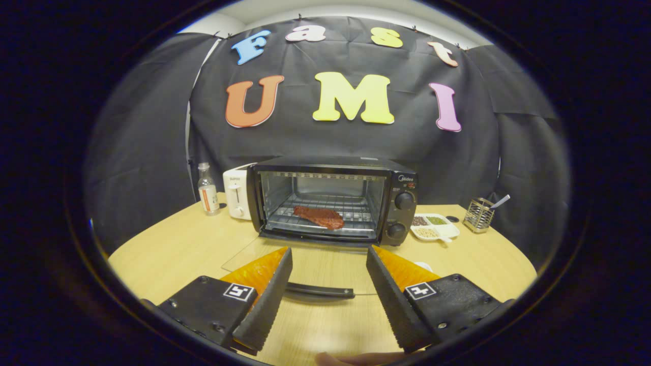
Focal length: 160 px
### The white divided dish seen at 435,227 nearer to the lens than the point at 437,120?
Yes.

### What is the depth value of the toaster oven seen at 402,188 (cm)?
28.1

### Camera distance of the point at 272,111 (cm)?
63.3

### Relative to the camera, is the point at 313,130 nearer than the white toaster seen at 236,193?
No.

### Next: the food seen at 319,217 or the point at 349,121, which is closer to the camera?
food seen at 319,217

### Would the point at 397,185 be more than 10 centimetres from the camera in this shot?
Yes.

